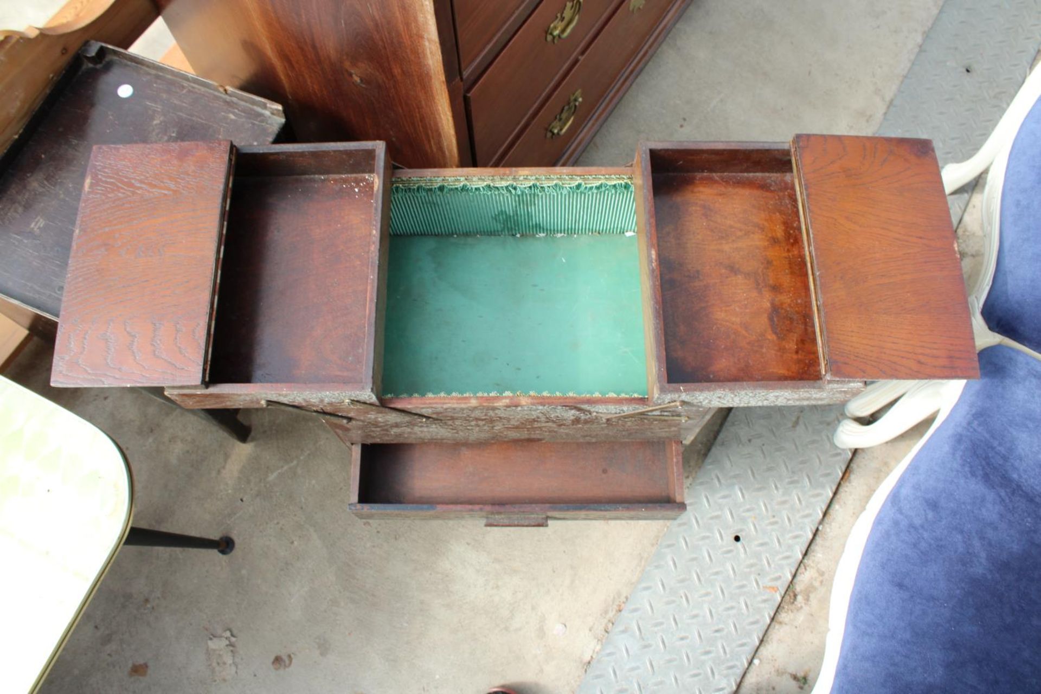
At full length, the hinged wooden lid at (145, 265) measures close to 227 millimeters.
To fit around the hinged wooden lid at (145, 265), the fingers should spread 135 millimeters.
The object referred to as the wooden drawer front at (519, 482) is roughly 379 millimeters long.
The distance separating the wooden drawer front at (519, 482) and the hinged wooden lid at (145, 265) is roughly 461 millimeters.
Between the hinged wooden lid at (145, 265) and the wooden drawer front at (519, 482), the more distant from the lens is the wooden drawer front.
